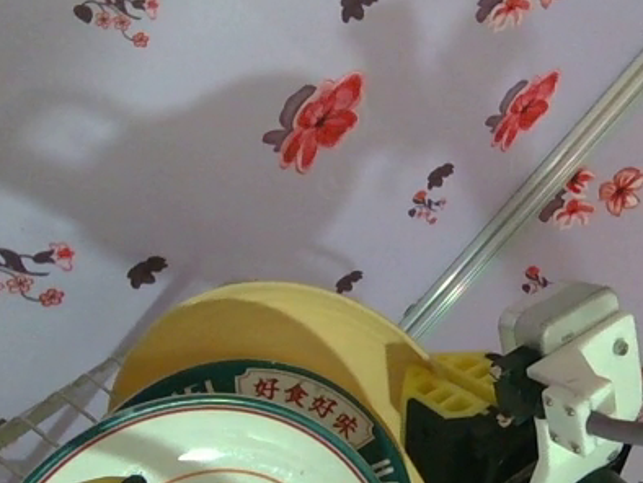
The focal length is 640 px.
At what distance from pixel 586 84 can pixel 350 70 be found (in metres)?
0.380

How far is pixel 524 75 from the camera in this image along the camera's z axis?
2.504 feet

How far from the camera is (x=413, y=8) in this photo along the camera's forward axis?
2.065 ft

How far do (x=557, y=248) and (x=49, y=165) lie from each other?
632 mm

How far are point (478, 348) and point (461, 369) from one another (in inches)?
23.42

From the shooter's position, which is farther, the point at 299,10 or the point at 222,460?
the point at 299,10

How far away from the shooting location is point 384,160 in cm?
72.9

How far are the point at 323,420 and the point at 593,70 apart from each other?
678 millimetres

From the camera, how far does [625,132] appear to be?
85.1 cm

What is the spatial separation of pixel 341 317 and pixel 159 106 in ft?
1.027

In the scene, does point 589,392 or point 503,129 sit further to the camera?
point 503,129

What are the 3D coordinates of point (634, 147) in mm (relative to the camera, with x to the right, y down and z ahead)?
(424, -128, 838)

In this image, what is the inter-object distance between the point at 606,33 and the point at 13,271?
0.722 m

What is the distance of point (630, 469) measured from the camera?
71.8 centimetres

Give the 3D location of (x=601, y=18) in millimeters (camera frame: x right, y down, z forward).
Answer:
(345, -275, 769)

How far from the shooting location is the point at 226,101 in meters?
0.589

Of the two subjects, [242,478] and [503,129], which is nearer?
[242,478]

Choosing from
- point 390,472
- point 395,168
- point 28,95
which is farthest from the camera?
point 395,168

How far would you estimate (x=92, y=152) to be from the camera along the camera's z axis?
555 millimetres

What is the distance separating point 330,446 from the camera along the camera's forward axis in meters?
0.280

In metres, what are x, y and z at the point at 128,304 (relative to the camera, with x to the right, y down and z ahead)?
(-0.194, 0.064, 0.666)

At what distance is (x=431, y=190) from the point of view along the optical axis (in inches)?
31.51

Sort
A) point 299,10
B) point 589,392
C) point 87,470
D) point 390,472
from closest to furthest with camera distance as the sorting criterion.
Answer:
1. point 589,392
2. point 87,470
3. point 390,472
4. point 299,10
